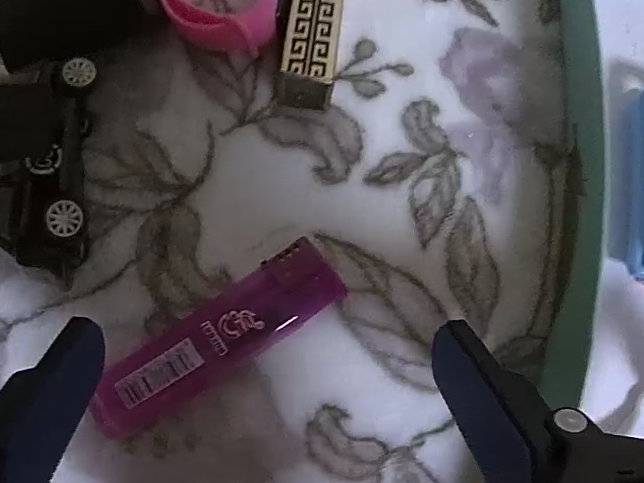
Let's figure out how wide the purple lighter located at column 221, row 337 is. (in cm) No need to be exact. About 2 cm
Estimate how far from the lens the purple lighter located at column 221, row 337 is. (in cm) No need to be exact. About 12 cm
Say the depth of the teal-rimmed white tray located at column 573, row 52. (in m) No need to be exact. About 0.13 m
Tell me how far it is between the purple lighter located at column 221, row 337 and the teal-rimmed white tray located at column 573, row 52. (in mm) About 143 mm
